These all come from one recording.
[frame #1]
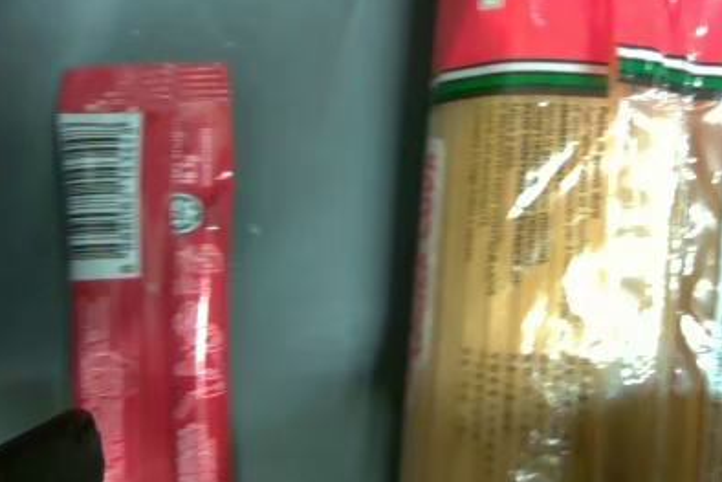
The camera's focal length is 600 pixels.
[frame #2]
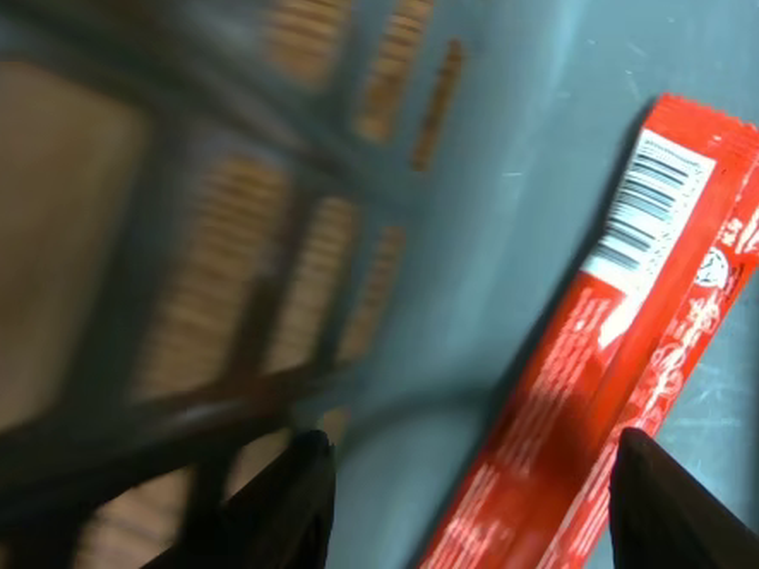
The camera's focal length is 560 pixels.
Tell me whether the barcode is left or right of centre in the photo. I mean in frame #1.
Left
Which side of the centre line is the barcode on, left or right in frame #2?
Right
